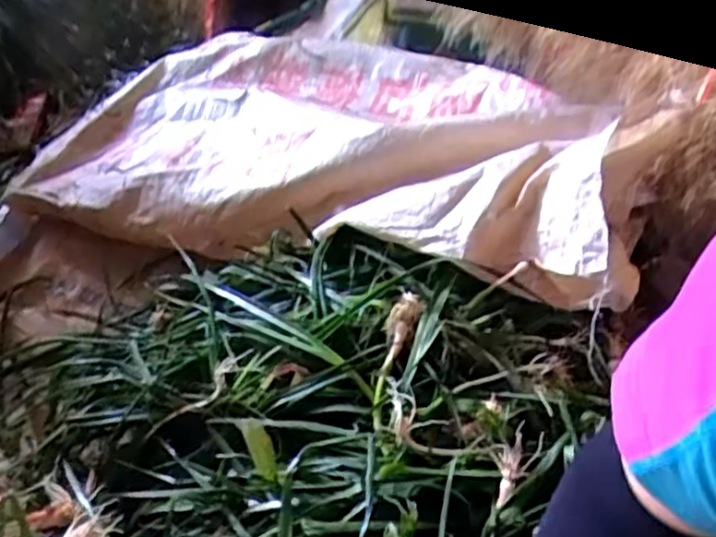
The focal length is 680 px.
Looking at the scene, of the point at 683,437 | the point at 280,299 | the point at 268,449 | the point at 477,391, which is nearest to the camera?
the point at 683,437

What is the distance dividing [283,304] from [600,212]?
0.375 metres

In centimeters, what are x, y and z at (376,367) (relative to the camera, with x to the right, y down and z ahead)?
(1.9, 10.1, 69.1)

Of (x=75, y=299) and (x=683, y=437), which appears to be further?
(x=75, y=299)

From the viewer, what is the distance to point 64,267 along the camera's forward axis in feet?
3.272

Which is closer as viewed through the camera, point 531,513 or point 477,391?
point 531,513

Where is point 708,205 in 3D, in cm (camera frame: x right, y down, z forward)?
(47.0, -8.5, 91.8)

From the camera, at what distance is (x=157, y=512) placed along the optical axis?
2.191ft

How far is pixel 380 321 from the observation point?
725 millimetres

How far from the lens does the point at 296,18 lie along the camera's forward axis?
3.509 feet

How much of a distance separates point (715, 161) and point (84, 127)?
2.998 feet

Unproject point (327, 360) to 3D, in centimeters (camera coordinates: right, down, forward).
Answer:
(-3.2, 9.6, 70.2)

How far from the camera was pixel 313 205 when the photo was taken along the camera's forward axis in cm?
88.5

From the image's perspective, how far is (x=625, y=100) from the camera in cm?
92.8

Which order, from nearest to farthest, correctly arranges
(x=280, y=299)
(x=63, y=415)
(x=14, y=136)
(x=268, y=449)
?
(x=268, y=449) → (x=63, y=415) → (x=280, y=299) → (x=14, y=136)

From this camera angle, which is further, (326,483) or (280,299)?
(280,299)

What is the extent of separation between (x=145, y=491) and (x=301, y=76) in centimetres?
69.8

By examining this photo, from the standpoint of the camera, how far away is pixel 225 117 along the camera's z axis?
1.037m

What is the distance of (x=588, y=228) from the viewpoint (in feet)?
2.252

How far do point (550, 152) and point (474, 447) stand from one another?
0.345m

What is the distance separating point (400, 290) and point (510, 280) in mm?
119

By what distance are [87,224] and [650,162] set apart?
0.787 meters

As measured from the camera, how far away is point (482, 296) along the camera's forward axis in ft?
2.418
